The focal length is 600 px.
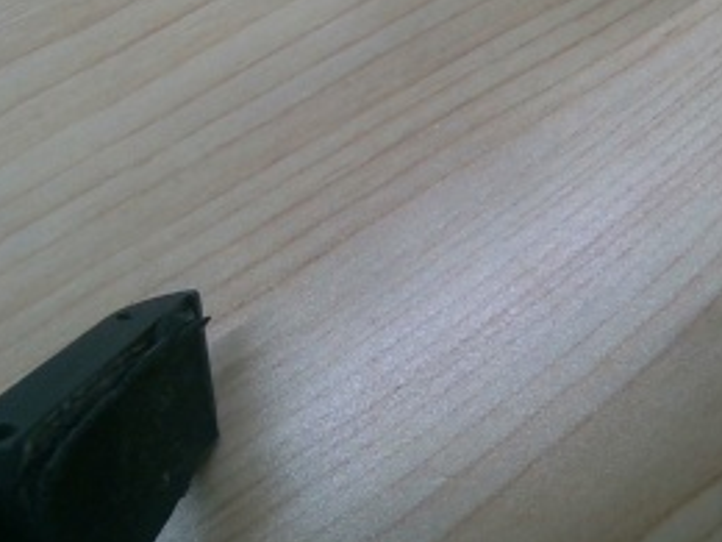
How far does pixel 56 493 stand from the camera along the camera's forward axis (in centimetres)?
6.0

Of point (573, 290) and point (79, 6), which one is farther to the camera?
point (79, 6)

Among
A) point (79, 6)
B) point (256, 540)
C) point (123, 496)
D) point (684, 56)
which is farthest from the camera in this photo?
point (79, 6)

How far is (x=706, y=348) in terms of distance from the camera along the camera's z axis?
0.093m

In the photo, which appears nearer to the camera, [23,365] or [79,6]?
[23,365]

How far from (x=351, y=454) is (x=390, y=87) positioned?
0.228 feet

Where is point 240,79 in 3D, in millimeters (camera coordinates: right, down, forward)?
(-23, -38, 124)

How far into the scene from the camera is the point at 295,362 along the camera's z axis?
101mm

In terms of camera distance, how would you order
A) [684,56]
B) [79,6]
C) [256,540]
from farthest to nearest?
1. [79,6]
2. [684,56]
3. [256,540]

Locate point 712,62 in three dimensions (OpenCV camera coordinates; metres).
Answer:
(0.070, -0.042, 0.112)

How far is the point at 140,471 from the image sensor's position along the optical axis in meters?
0.072

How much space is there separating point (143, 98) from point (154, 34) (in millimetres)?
16

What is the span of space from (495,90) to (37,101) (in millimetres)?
90

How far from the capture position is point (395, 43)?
12.3 centimetres

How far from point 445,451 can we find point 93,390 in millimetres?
51

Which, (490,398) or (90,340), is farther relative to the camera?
(490,398)

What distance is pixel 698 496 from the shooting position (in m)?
0.085

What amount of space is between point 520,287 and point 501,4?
0.207 ft

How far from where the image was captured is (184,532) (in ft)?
0.309

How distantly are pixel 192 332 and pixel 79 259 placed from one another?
1.70 inches

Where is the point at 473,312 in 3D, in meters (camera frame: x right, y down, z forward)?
(0.019, 0.007, 0.100)

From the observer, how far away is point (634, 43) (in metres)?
0.116

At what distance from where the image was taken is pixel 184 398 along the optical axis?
0.265ft
